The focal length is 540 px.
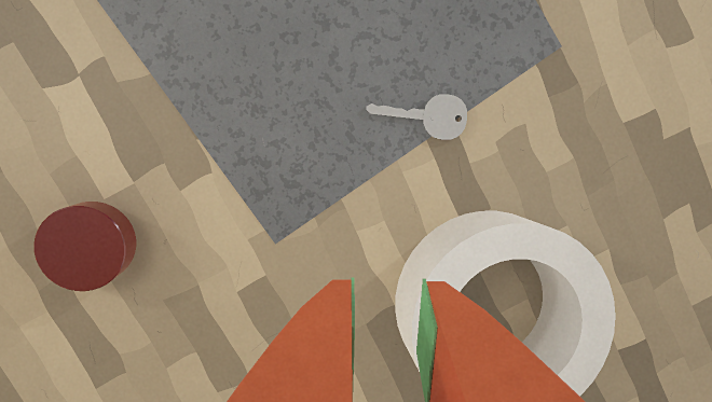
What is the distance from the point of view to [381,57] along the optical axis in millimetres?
312

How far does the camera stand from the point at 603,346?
0.975 feet

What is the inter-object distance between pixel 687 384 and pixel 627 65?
21.7 centimetres

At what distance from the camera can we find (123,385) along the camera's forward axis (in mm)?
319

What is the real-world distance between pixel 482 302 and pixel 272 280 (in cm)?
13.1

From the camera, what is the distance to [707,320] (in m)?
0.357

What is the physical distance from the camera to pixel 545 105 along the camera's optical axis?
327 millimetres

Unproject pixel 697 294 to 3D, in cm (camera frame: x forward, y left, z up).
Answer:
(35.4, -22.5, -6.2)

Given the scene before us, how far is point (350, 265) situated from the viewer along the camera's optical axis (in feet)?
1.067

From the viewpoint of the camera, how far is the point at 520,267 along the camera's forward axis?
1.107 ft

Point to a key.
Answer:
(433, 115)

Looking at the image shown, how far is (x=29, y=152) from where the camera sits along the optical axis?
29.7 cm

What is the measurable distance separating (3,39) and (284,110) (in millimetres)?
152

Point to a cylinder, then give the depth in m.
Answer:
(84, 246), 0.286 m

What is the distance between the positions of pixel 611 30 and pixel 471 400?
1.043 feet

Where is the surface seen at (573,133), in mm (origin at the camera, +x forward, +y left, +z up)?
(331, -133, 41)
